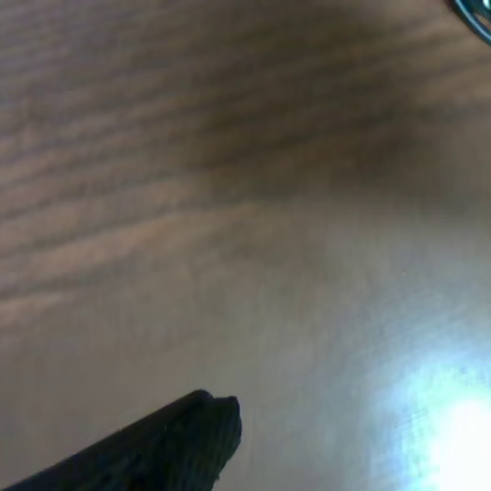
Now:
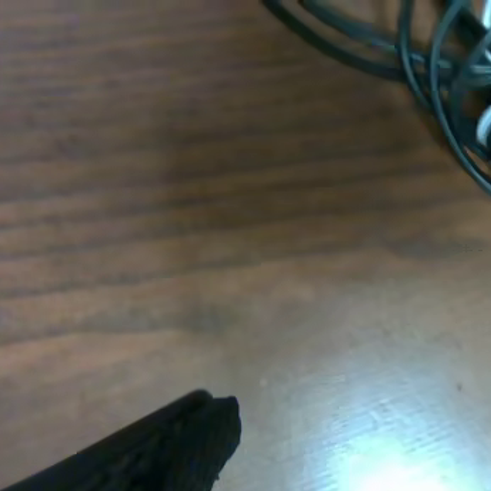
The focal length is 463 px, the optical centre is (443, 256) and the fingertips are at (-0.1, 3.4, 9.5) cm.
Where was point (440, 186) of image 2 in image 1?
[457, 55]
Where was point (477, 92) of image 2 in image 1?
out of view
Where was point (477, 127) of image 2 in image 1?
out of view
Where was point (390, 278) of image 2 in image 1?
[421, 143]
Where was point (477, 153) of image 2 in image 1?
[486, 16]
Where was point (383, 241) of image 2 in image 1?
[411, 110]
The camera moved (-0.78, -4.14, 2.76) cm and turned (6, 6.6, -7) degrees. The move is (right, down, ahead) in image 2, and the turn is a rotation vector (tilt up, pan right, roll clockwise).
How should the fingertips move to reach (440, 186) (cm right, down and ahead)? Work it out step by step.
Match in image 1: (457, 55)
Lens distortion: small
With the camera's turn undone = (457, 55) rotated by (-6, -6.6, 7) degrees = (425, 110)
Parallax in y = 110 - 186 = -76 px
Pixels from centre = 110 - 256 = -146 px
Depth = (focal length * move down - pixels from centre * move ahead) / parallax = (463 * (-4.14) - (-146) * 2.76) / (-76) = (-1916.82 - (-402.96)) / (-76) = -1513.86 / (-76) = 19.9 cm
Right of the camera = (x - centre x) * depth / focal length = (440 - 443) * 19.9 / 463 = -0.1 cm
Down from the camera = (y - centre y) * depth / focal length = (186 - 256) * 19.9 / 463 = -3.0 cm
From the fingertips = (right, down, depth) - fingertips = (-0.1, -3.0, 19.9) - (-0.1, 3.4, 9.5) = (0.0, -6.4, 10.4) cm
Would the fingertips close on that exact spot? no
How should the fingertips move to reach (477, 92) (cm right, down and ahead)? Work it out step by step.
Match in image 1: out of view, so can't triangulate
Depth by eye ~ 17.9 cm
Right of the camera = (x - centre x) * depth / focal length = (477 - 443) * 17.9 / 463 = 1.3 cm
Down from the camera = (y - centre y) * depth / focal length = (92 - 256) * 17.9 / 463 = -6.3 cm
From the fingertips = (right, down, depth) - fingertips = (1.3, -6.3, 17.9) - (-0.1, 3.4, 9.5) = (1.4, -9.7, 8.4) cm
Would the fingertips close on that exact spot? no
